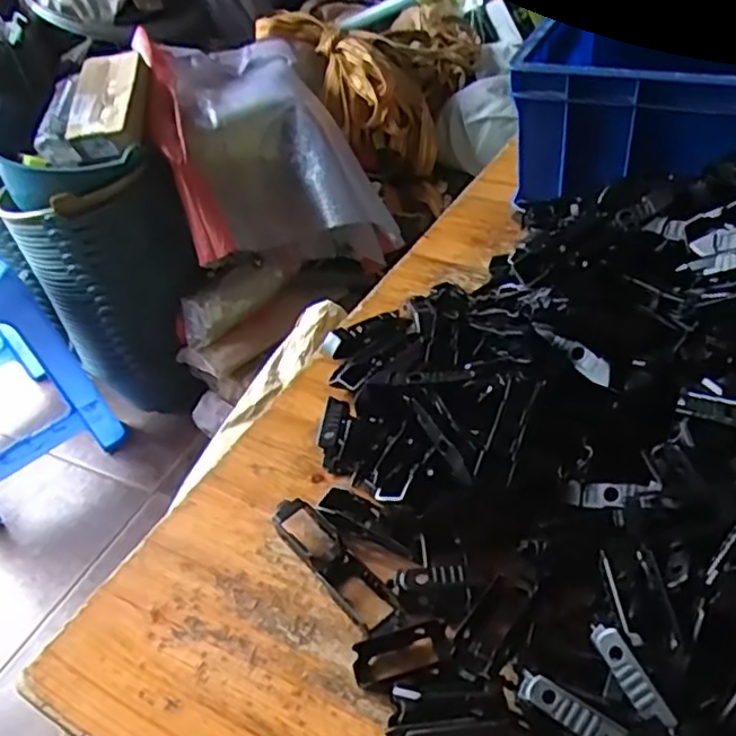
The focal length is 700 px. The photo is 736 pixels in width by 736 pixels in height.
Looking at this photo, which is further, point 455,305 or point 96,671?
point 455,305

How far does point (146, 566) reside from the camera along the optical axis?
1.278 feet

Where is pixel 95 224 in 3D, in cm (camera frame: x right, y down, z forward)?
(-48.1, -25.4, 124.1)

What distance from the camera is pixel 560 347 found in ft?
1.320

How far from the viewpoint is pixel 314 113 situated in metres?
1.397

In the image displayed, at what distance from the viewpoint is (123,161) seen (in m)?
1.253

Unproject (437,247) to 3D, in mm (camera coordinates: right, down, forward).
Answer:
(59, -102, 595)

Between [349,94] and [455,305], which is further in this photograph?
[349,94]

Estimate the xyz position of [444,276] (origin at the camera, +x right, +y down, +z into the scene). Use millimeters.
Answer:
(61, -73, 561)

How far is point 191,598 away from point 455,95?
1.443 metres

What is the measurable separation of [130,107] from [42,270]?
0.371 m

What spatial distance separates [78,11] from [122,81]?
35.7cm

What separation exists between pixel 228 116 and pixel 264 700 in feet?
4.157

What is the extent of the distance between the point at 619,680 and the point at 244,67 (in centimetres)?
151.0

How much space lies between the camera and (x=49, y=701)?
13.05 inches

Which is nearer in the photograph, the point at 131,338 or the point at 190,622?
the point at 190,622

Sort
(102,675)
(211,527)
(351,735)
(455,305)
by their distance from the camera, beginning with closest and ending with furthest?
(351,735) → (102,675) → (211,527) → (455,305)

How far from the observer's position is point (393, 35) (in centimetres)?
170.1

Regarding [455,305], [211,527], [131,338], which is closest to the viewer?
[211,527]

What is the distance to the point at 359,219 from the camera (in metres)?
1.450

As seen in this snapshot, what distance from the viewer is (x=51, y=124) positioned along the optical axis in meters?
1.329

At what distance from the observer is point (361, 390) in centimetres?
42.7

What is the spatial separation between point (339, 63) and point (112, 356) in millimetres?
779
